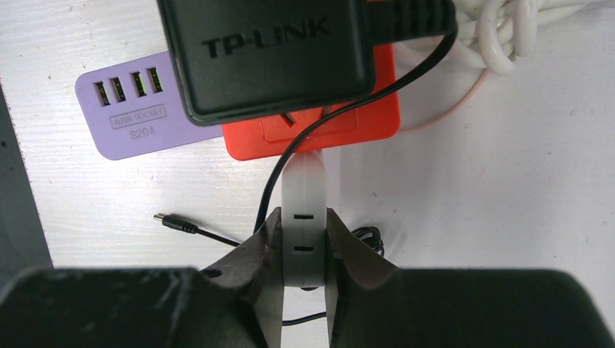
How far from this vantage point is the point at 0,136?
22.9cm

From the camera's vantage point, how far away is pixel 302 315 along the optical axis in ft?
0.744

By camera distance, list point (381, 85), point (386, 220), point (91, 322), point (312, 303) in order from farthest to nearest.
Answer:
point (312, 303), point (386, 220), point (381, 85), point (91, 322)

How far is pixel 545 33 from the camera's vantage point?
0.534 ft

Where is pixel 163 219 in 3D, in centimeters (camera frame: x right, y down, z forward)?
(-10.1, 3.0, 21.9)

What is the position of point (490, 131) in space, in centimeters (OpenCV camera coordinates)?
(10.5, -2.6, 17.9)

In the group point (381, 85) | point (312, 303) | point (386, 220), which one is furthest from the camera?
point (312, 303)

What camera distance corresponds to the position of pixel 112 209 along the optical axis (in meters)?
0.229

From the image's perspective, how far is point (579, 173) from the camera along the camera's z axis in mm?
178

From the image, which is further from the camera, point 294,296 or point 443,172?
point 294,296

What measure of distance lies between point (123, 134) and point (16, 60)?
0.392ft

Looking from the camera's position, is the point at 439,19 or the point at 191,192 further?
the point at 191,192

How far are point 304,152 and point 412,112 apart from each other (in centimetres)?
9.4

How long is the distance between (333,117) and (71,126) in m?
0.210

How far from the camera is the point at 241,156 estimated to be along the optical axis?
11.2 centimetres

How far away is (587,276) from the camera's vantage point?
0.191m

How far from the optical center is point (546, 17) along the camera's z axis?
6.32 inches

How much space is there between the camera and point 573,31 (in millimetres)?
161

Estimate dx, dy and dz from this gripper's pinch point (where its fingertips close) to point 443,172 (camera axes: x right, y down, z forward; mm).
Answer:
(83, -20, 39)

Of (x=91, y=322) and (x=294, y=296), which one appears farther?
(x=294, y=296)

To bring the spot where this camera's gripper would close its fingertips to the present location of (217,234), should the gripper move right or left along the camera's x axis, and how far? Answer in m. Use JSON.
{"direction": "left", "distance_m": 0.062}

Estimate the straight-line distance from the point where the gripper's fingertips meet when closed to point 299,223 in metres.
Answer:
0.029

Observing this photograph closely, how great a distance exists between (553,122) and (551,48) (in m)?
0.039

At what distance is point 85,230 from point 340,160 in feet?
0.661

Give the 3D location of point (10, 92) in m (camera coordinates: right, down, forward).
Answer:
(-0.209, -0.059, 0.219)

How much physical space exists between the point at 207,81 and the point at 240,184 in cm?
15.4

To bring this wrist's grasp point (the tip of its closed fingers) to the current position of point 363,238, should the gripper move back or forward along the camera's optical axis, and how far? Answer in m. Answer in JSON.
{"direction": "forward", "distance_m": 0.050}
